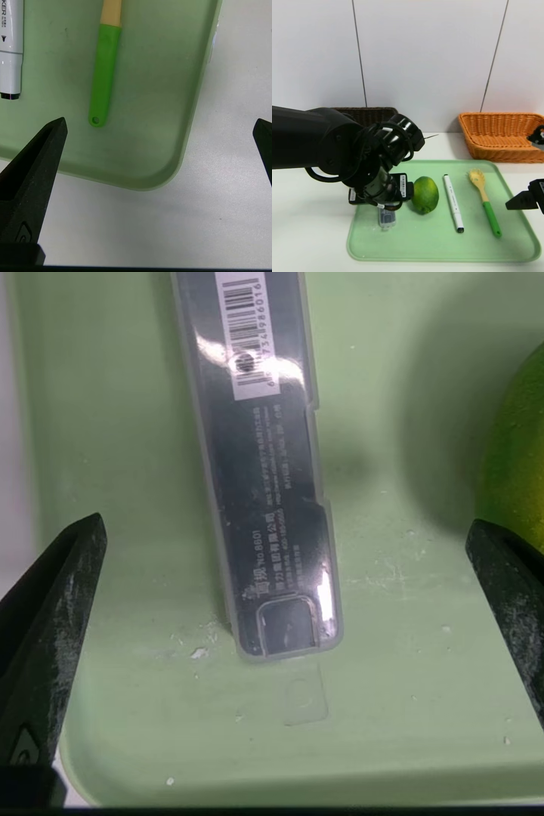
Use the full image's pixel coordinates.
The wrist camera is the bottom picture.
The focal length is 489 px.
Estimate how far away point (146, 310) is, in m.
0.143
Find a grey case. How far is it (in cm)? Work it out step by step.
Location: (259, 469)
Edge pixels: (205, 468), (316, 453)
Size in pixels = sqrt((316 - 205)**2 + (468 - 453)**2) = 112 px
Actual size ~ 3.3 cm
Distance = focal length * actual size / size in pixels = 489 * 3.3 / 112 = 14.4 cm
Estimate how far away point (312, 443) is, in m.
0.144
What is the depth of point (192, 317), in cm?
13.3
